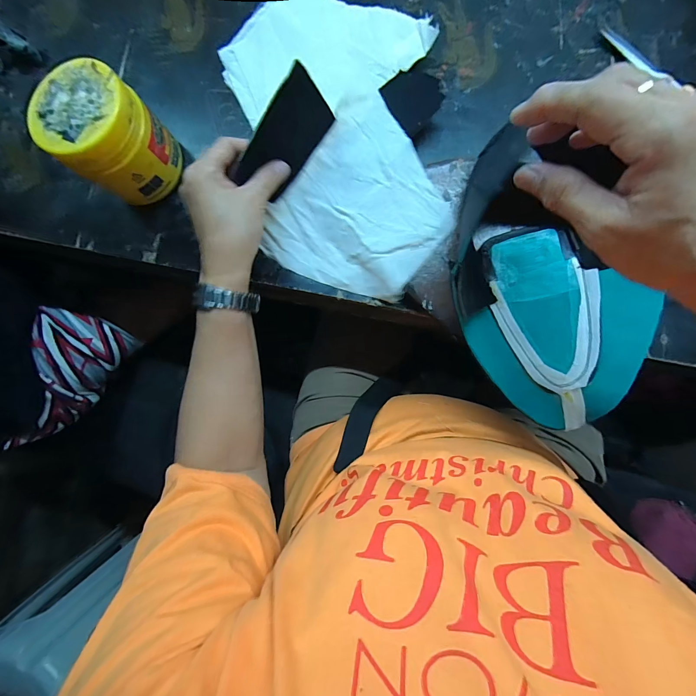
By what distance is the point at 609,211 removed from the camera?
0.549 ft

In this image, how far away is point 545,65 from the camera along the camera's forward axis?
34.2 centimetres

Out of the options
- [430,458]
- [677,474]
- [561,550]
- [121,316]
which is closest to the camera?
[561,550]

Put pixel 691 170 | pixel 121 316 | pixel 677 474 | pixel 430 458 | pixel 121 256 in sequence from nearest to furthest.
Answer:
pixel 691 170 → pixel 430 458 → pixel 121 256 → pixel 121 316 → pixel 677 474

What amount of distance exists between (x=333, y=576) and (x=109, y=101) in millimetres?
403

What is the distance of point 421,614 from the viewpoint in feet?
0.546

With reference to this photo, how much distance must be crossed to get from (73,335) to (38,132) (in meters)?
0.306

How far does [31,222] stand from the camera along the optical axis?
37.6 cm

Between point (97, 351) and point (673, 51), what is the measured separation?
807mm

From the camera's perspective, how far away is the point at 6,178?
0.380 meters

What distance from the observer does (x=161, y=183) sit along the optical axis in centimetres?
34.1

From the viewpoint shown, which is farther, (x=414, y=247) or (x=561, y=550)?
(x=414, y=247)

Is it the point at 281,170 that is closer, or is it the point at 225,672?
the point at 225,672

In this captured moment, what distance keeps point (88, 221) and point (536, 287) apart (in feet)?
1.611

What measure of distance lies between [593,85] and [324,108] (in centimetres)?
22.8

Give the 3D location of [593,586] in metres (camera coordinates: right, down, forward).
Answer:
(0.134, 0.130, 0.176)

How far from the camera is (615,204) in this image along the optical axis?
166 millimetres

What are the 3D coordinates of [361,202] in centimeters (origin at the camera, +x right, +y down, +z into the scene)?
(1.3, -14.8, 33.0)

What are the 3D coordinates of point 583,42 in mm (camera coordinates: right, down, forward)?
(246, -319, 339)

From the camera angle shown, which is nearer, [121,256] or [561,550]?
[561,550]

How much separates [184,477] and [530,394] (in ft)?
1.029

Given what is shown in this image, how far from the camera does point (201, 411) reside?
11.86 inches

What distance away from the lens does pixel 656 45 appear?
0.334 meters
